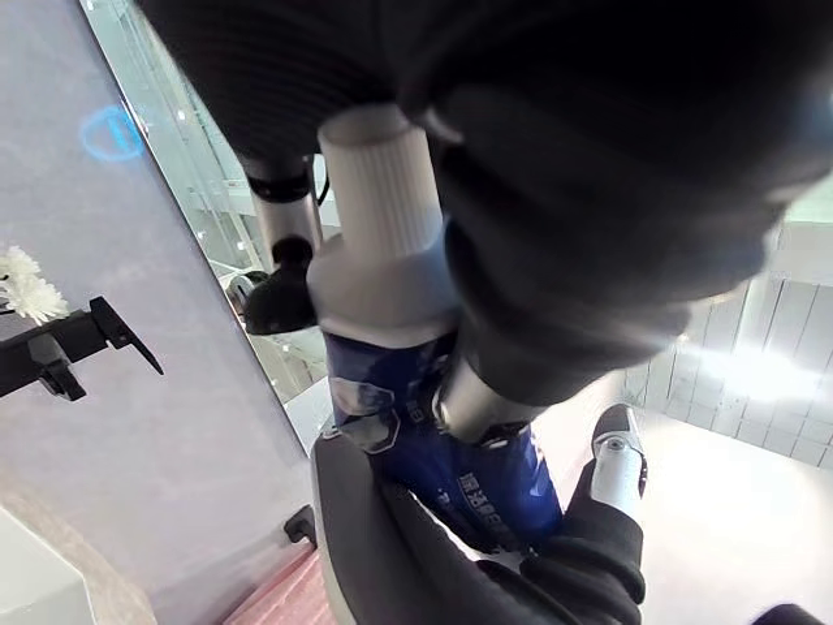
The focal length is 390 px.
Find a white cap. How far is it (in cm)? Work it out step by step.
Pixel: (378, 156)
Opposite edges: (365, 107), (400, 256)
Apparent size = sqrt((400 - 365)**2 + (256 - 107)**2) = 153 px
Actual size ~ 2.9 cm
Distance = focal length * actual size / apparent size = 390 * 2.9 / 153 = 7.4 cm
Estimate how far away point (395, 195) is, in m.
0.08
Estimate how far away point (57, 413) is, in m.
0.45
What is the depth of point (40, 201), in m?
0.40
